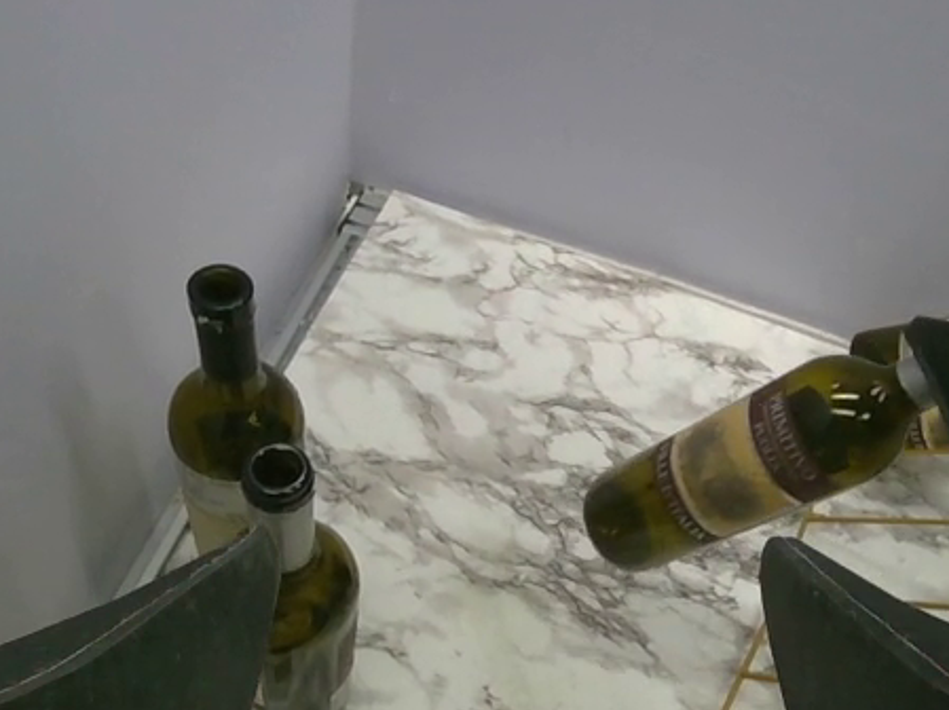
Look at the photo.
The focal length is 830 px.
Prompt: How far is the lowest wine bottle near <311, 645> from my fingertips?
1) 301 mm
2) 93 mm
3) 167 mm
4) 51 mm
Response: 1) 301 mm

